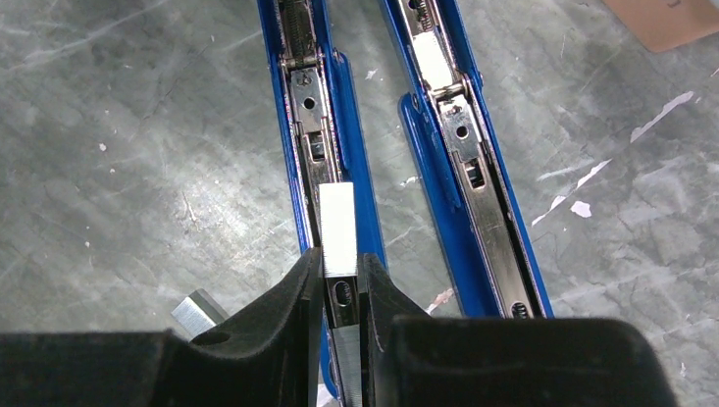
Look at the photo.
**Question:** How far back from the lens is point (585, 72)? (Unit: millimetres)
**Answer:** ~173 mm

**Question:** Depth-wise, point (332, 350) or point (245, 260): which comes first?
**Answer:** point (332, 350)

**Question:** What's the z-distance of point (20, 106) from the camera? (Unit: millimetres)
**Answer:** ~185 mm

